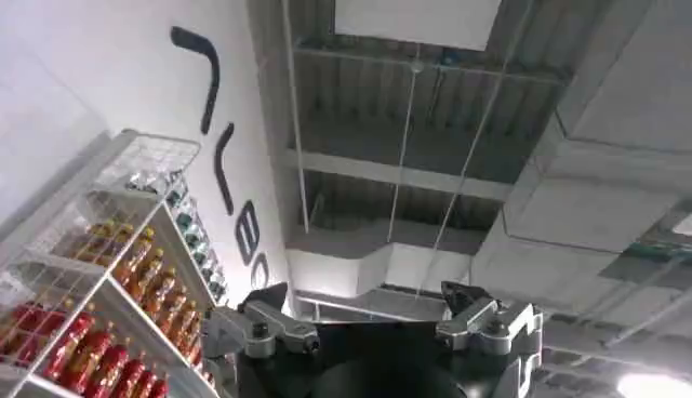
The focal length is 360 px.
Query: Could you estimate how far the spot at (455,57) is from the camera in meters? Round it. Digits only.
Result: 2.1
